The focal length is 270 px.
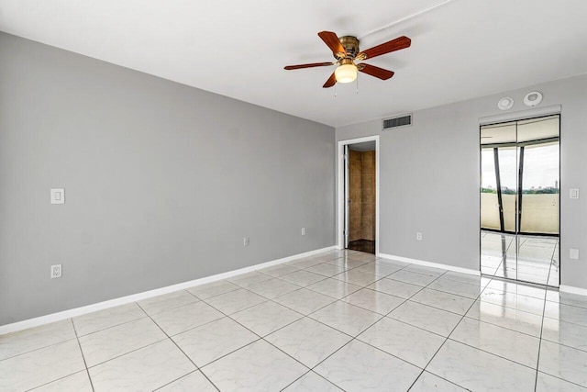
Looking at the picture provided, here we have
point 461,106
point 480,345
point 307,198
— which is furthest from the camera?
point 307,198

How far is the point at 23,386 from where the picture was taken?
173 cm

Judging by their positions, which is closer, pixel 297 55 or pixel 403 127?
pixel 297 55

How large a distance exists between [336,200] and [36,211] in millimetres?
4560

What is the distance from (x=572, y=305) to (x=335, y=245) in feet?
11.5

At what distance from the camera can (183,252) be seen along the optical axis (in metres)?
3.42

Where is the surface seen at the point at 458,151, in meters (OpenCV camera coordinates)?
(2.50, -0.67, 4.08)

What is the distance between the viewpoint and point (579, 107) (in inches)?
126

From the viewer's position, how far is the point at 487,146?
3.86 metres

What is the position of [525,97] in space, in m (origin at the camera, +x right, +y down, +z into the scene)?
(3.03, -1.28, 3.52)

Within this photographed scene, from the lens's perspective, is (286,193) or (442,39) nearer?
(442,39)

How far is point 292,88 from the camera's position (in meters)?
3.53

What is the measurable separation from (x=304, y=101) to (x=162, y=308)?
128 inches

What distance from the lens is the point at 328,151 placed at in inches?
217

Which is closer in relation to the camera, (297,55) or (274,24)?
(274,24)

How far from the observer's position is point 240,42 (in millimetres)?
2477

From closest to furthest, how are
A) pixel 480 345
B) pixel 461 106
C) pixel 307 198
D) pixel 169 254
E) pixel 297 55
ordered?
pixel 480 345, pixel 297 55, pixel 169 254, pixel 461 106, pixel 307 198

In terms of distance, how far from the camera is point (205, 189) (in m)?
3.64

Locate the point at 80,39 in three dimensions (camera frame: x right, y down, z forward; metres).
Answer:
(-1.93, -1.42, 2.43)

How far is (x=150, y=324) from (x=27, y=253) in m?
1.28

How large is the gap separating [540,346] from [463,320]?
0.55 m

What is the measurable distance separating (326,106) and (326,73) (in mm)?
1227

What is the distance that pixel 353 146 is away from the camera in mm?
6016
